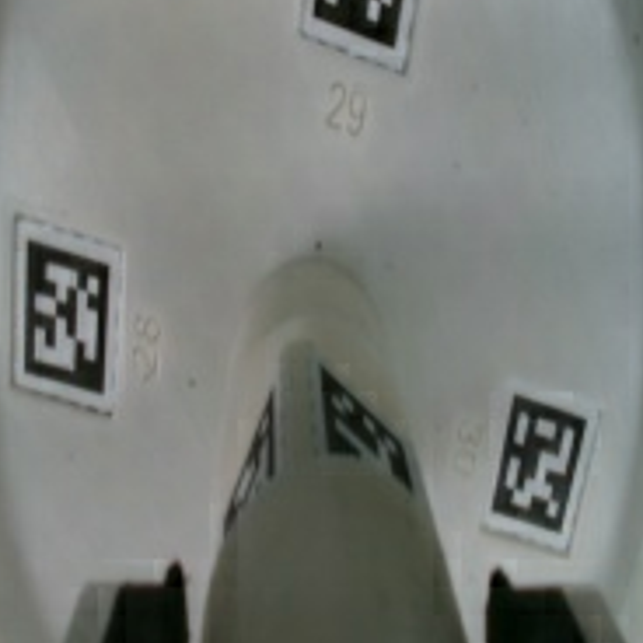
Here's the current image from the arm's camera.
Camera distance of the spot at (x=106, y=228), in cm?
~13.7 cm
what's the real distance the spot at (x=197, y=578) to the spot at (x=36, y=8)
Answer in cm.
~9.2 cm
Can you tell me which is farther away, the spot at (x=197, y=578) or the spot at (x=110, y=47)?
The spot at (x=197, y=578)
